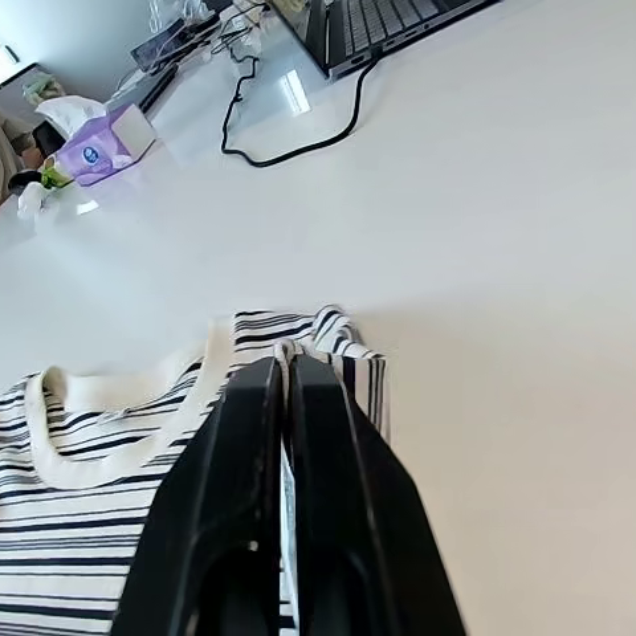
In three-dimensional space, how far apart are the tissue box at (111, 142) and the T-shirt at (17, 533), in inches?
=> About 22.2 inches, straight-line.
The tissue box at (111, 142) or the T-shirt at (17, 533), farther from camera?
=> The tissue box is deeper.
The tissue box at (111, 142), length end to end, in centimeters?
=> around 15.7 centimeters
